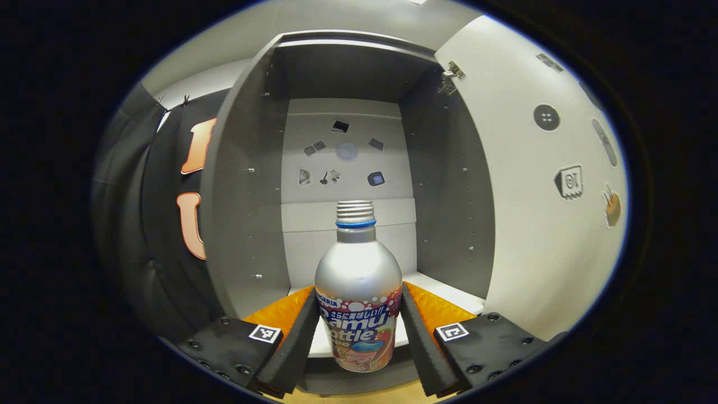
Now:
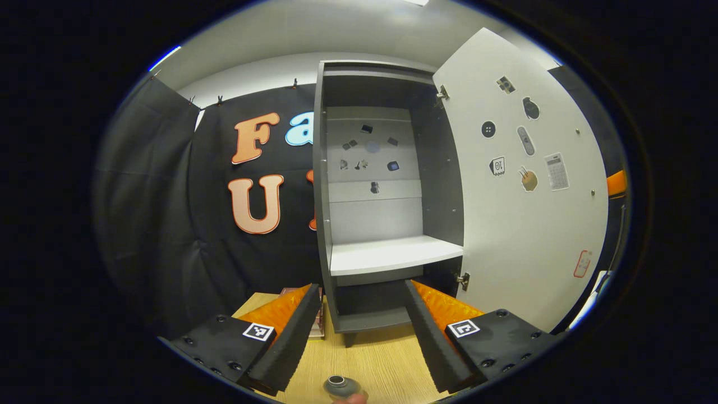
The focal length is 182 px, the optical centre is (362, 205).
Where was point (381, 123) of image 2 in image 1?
[360, 120]
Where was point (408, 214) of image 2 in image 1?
[397, 246]
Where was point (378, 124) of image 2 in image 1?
[357, 121]
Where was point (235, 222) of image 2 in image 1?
[184, 243]
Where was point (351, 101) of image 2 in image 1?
[321, 89]
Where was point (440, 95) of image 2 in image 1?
[448, 74]
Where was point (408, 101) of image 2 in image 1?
[398, 91]
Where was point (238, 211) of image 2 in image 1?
[186, 230]
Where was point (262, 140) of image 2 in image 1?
hidden
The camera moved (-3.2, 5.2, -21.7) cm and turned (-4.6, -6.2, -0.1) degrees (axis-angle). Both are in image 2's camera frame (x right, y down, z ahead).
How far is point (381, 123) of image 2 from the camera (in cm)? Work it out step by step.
In image 1: (360, 120)
Lens distortion: too large to triangulate
Depth ≈ 69.3 cm
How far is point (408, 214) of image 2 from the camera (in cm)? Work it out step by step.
In image 1: (397, 246)
Lens distortion: too large to triangulate
Depth ≈ 69.4 cm
